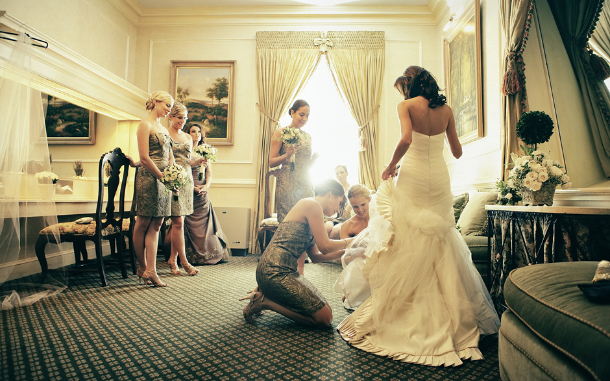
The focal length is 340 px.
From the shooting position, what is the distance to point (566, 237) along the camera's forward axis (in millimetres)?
1854

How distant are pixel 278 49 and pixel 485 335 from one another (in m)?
5.53

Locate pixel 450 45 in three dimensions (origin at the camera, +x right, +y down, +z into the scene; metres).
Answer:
(2.27, -2.28, 5.39)

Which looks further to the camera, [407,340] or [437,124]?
[437,124]

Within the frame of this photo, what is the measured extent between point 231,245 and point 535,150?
14.6ft

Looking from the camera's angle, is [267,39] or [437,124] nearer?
[437,124]

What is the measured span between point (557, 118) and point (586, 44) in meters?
0.59

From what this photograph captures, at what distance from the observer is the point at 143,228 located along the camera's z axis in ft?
11.1

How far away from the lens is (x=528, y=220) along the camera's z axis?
84.4 inches

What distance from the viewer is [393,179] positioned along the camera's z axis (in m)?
2.48

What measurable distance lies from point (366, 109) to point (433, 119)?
3.75 meters

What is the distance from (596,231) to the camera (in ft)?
5.87

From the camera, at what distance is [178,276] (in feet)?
12.7

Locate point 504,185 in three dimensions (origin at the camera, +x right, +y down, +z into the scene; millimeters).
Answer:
(1560, -36, 2689)

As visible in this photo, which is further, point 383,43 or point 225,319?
point 383,43

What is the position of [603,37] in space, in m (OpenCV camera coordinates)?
(2.27, -1.16, 2.61)

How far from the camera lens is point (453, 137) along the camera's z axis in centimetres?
246

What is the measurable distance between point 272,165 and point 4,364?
2.33 meters

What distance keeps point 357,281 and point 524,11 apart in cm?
272

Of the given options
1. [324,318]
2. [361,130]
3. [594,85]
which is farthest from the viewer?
[361,130]

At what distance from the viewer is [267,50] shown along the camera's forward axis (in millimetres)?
6137

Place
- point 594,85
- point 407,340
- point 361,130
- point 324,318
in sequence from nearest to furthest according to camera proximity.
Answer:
point 407,340 → point 324,318 → point 594,85 → point 361,130

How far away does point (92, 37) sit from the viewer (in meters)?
5.05
